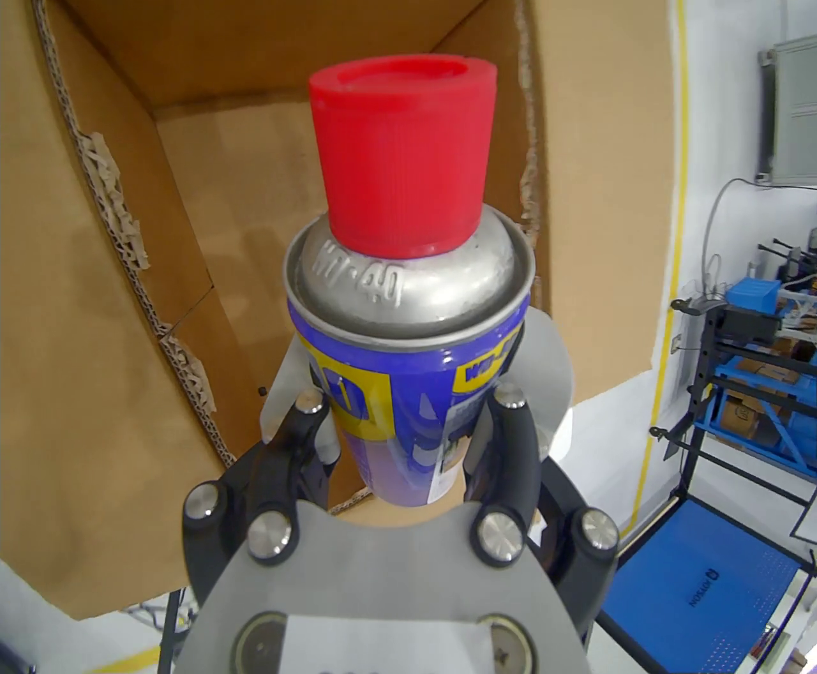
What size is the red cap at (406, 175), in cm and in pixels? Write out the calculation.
Actual span ≈ 4.2 cm
Edges: (401, 55), (411, 257)
Span in pixels = sqrt((411 - 401)^2 + (257 - 55)^2) = 202 px
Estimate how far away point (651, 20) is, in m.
0.176
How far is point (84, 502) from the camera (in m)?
0.134
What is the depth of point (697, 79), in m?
1.466
